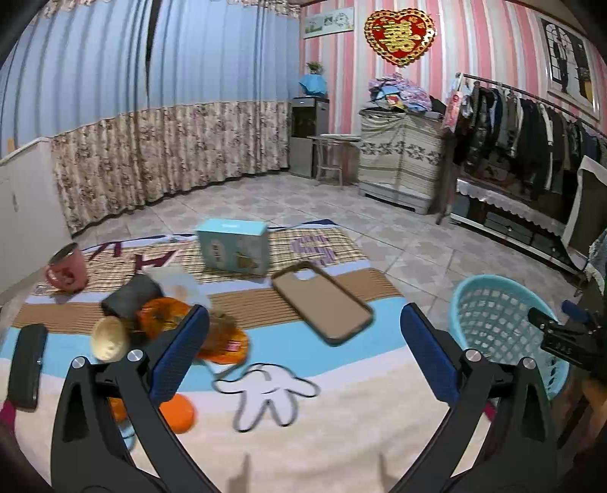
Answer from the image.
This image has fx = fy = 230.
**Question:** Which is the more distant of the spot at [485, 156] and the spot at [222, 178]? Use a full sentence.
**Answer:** Ranking the spot at [485, 156] and the spot at [222, 178] by depth, the farther comes out as the spot at [222, 178].

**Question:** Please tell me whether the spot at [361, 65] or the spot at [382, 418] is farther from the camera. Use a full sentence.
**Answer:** From the camera's viewpoint, the farther of the spot at [361, 65] and the spot at [382, 418] is the spot at [361, 65].

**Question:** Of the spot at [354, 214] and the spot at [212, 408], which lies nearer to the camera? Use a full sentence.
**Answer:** Between the spot at [354, 214] and the spot at [212, 408], the lens is nearest to the spot at [212, 408].

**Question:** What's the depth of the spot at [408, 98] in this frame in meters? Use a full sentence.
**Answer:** The distance from the camera to the spot at [408, 98] is 1.57 meters.

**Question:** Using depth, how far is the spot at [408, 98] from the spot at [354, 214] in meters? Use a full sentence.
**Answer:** A straight line from the spot at [408, 98] to the spot at [354, 214] would be 1.13 meters long.

